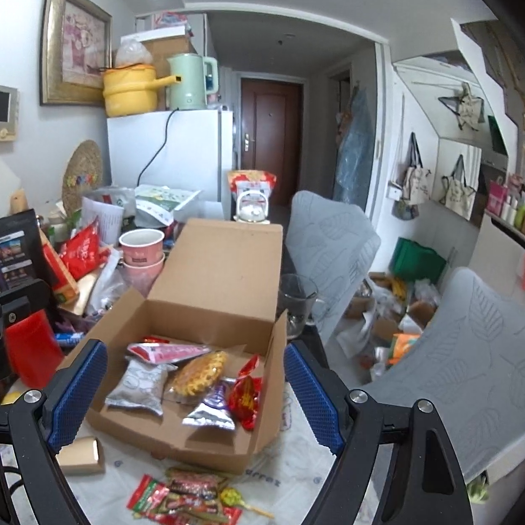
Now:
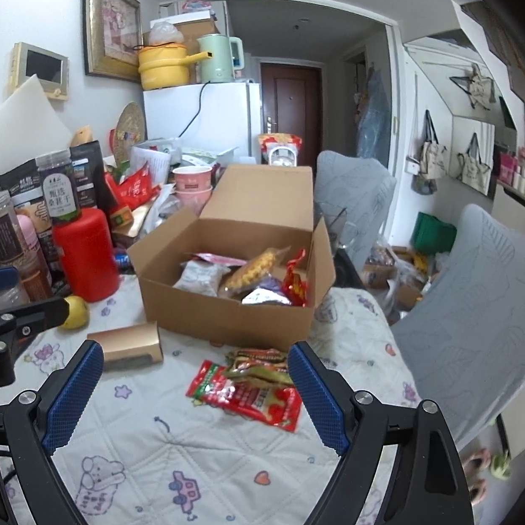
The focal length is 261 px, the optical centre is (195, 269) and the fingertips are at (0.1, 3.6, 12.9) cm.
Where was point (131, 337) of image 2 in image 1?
[70, 453]
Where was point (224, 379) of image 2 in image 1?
[162, 497]
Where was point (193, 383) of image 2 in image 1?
[134, 496]
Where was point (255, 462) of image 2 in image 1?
out of view
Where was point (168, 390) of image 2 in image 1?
[110, 500]
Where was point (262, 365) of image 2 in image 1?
[192, 504]
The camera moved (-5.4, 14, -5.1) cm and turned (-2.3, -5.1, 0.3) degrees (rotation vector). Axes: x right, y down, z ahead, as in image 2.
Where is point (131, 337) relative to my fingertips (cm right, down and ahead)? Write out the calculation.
In image 1: (70, 453)
Lens distortion: too large to triangulate
Depth by eye ~ 32.3 cm
Right of the camera ~ -8.3 cm
Down from the camera ~ 8.7 cm
From the fingertips = (right, down, depth) - fingertips = (-8.3, 8.7, 32.3) - (0.1, 3.6, 12.9) = (-8.4, 5.1, 19.4) cm
Is that point where the fingertips would close? no
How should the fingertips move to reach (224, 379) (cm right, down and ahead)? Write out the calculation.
In image 1: (162, 497)
Lens distortion: too large to triangulate
Depth by eye ~ 29.1 cm
Right of the camera ~ 3.4 cm
Down from the camera ~ 13.1 cm
From the fingertips = (right, down, depth) - fingertips = (3.4, 13.1, 29.1) - (0.1, 3.6, 12.9) = (3.3, 9.5, 16.2) cm
Is that point where the fingertips would close? no
